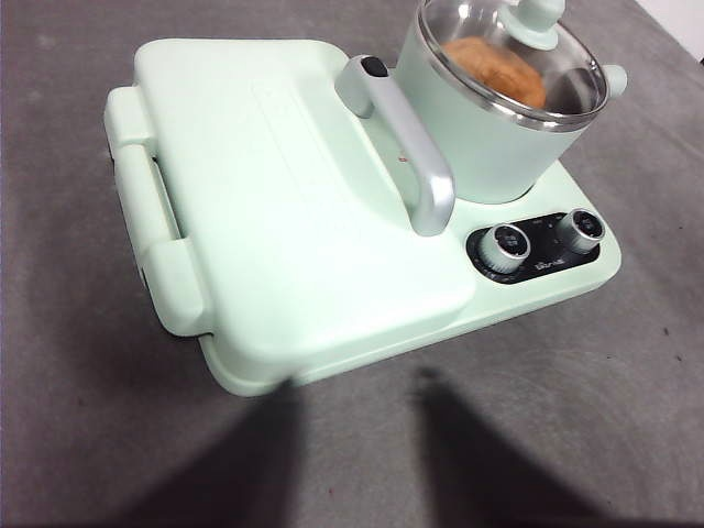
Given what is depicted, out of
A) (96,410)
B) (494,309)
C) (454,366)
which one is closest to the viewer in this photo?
(96,410)

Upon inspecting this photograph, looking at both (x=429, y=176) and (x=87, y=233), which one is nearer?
(x=429, y=176)

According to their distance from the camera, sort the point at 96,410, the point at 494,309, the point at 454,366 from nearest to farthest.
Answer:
the point at 96,410 < the point at 494,309 < the point at 454,366

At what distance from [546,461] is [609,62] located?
822mm

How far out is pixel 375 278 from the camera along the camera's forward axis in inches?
11.53

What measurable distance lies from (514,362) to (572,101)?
8.12 inches

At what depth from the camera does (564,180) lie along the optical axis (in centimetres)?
45.3

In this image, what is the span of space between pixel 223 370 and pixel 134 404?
0.07 metres

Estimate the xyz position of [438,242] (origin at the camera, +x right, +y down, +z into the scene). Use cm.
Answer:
(5.0, -1.4, 32.2)

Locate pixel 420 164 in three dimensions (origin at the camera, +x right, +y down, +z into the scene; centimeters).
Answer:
(3.7, -6.2, 30.7)

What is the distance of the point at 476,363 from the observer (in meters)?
0.39

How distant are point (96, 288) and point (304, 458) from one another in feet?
0.57

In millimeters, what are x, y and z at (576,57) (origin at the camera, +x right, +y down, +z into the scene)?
(176, -168, 408)

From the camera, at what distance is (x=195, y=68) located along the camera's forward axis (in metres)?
0.35

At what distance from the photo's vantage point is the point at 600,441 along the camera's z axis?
383mm

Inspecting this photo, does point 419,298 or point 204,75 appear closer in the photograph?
point 419,298

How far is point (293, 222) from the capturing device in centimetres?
29.9

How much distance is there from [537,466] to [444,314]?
0.740 ft

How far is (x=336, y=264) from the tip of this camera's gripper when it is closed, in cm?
17.1

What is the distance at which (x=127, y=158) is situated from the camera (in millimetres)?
305

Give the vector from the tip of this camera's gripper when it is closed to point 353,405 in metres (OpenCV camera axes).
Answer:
(-0.005, 0.066, 0.216)

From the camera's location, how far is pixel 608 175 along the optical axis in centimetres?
58.5

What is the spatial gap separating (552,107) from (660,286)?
24.2 cm

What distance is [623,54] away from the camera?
0.78 metres

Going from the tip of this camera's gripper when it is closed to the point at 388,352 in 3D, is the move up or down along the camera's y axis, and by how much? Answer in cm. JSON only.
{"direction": "down", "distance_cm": 2.5}

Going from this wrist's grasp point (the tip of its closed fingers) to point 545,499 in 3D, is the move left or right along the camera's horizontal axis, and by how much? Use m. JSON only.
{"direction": "right", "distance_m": 0.025}

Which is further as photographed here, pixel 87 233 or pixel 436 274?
pixel 87 233
